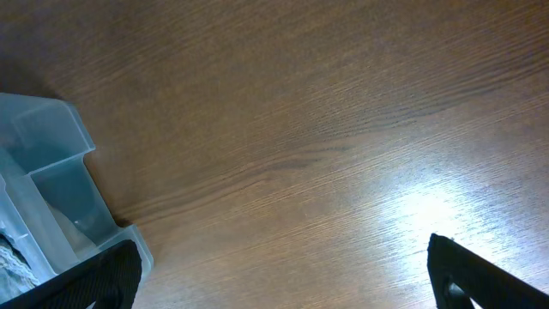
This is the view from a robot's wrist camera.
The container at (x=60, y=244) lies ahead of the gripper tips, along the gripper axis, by 108 mm.
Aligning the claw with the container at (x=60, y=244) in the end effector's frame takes 180 mm to the left and 96 mm down.
